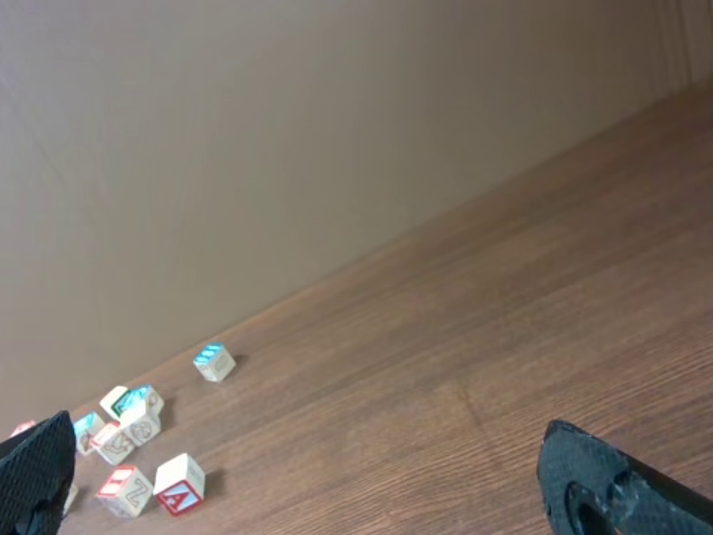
The sideways and vertical offset from the gripper's axis to the red-faced cube at x=181, y=477 is 0.100 meters left and 0.237 meters down.
Seen from the camera, the red-faced cube at x=181, y=477 lies at a depth of 0.377 meters.
